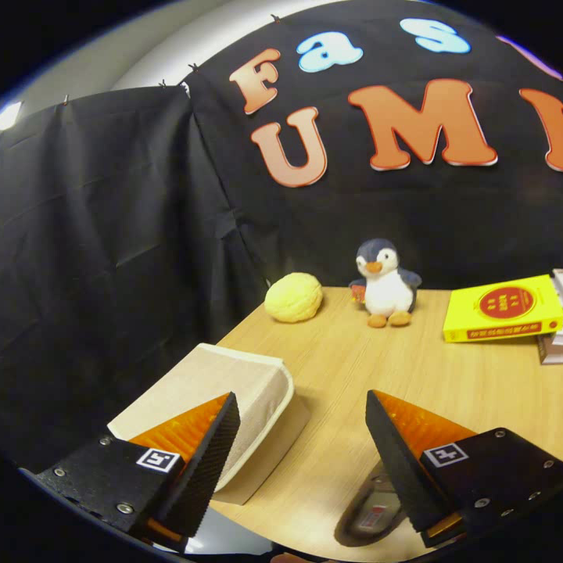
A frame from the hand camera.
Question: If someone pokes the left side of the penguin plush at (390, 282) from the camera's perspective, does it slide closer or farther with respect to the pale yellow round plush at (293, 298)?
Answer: Farther

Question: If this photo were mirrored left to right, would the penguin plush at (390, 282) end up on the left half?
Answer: Yes

